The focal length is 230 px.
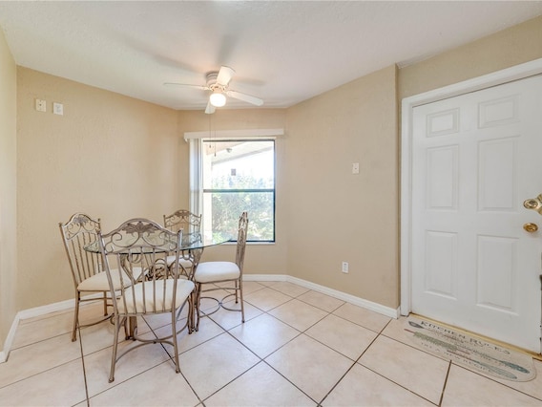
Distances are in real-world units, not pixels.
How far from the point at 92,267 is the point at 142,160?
1.37 metres

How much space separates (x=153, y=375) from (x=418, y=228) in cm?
245

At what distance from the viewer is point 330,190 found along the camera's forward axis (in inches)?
106

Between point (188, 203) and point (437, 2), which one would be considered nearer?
point (437, 2)

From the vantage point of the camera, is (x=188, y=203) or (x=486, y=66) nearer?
(x=486, y=66)

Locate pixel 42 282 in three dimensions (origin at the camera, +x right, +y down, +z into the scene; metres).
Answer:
(-2.29, 0.79, 2.24)

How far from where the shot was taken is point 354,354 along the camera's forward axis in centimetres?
167

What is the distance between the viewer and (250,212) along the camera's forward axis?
10.9ft

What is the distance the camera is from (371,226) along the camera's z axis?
2.36 meters

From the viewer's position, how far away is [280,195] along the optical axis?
322cm

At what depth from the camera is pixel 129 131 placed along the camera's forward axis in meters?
2.81

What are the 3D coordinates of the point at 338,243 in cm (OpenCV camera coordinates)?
(77, 45, 263)

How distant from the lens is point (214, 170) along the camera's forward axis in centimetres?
334

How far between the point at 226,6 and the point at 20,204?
255cm

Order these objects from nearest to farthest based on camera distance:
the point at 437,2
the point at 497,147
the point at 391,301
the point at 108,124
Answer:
the point at 437,2 → the point at 497,147 → the point at 391,301 → the point at 108,124

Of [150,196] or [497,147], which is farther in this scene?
[150,196]

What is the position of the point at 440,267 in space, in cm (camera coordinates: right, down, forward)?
(152, 58, 209)

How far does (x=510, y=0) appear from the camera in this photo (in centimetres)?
149

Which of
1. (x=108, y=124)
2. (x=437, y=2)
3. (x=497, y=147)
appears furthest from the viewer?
(x=108, y=124)

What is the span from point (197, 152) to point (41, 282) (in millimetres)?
2186

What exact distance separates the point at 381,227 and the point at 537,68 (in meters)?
1.55

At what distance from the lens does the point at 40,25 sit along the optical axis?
165cm

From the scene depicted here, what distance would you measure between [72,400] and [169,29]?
2.46 meters
